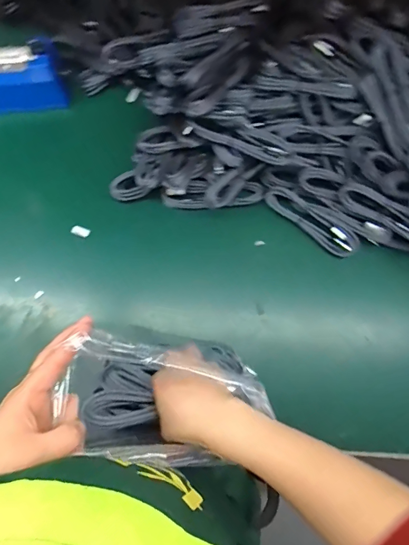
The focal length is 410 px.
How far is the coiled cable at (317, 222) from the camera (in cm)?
63.6
